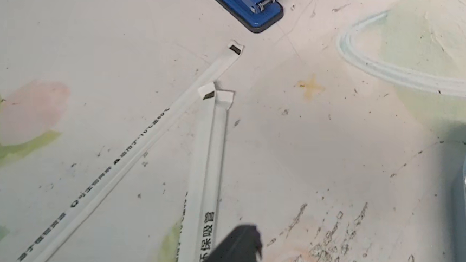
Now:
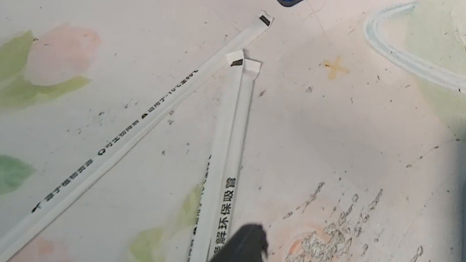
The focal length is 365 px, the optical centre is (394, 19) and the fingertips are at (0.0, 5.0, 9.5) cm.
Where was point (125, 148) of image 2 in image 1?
[99, 196]
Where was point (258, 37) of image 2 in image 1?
[229, 67]
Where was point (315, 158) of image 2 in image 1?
[295, 180]
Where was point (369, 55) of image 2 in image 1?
[344, 69]
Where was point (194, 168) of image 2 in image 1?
[171, 207]
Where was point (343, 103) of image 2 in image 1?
[321, 120]
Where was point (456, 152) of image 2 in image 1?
[441, 155]
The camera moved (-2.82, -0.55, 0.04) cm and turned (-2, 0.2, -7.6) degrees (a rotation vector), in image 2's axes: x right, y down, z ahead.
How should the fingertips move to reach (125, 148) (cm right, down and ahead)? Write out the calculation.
Same point in image 1: (99, 196)
Lens distortion: small
With the camera's turn undone = (99, 196) rotated by (2, -0.2, 7.6) degrees = (81, 141)
Parallax in x = 81 - 125 = -44 px
Pixels from centre = 81 - 394 = -313 px
Depth = (focal length · move right - pixels from centre · move ahead) / parallax = (365 · (-2.82) - (-313) · 0.04) / (-44) = (-1029.3 - (-12.52)) / (-44) = -1016.78 / (-44) = 23.1 cm
Right of the camera ≈ -17.0 cm
Down from the camera ≈ 7.6 cm
Offset = (right, down, depth) - fingertips = (-17.0, 7.6, 23.1) - (0.0, 5.0, 9.5) = (-17.0, 2.6, 13.6) cm
Between the fingers? no
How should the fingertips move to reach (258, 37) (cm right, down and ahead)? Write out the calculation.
Same point in image 1: (229, 67)
Lens distortion: small
With the camera's turn undone = (229, 67) rotated by (2, -0.2, 7.6) degrees = (224, 32)
Parallax in x = 224 - 258 = -34 px
Pixels from centre = 224 - 394 = -170 px
Depth = (focal length · move right - pixels from centre · move ahead) / parallax = (365 · (-2.82) - (-170) · 0.04) / (-34) = (-1029.3 - (-6.8)) / (-34) = -1022.5 / (-34) = 30.1 cm
Right of the camera ≈ -11.1 cm
Down from the camera ≈ 1.3 cm
Offset = (right, down, depth) - fingertips = (-11.1, 1.3, 30.1) - (0.0, 5.0, 9.5) = (-11.1, -3.7, 20.6) cm
Between the fingers? no
